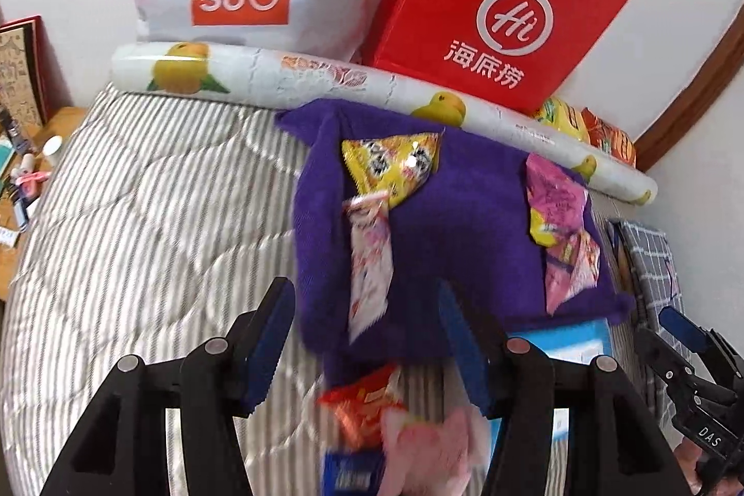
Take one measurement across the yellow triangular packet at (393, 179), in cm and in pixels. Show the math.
True size ≈ 6.0 cm
Opposite edges: (390, 136), (396, 206)
Size in the image = √((396 - 390)² + (206 - 136)²) = 70 px
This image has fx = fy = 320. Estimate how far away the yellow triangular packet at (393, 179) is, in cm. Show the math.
Depth = focal length × true size / size in the image = 320 × 6.0 / 70 = 27.4 cm
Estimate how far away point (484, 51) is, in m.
0.289
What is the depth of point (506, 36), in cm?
26.8
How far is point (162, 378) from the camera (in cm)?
6.2
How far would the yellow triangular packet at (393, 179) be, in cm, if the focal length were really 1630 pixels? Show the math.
Depth = focal length × true size / size in the image = 1630 × 6.0 / 70 = 139.7 cm
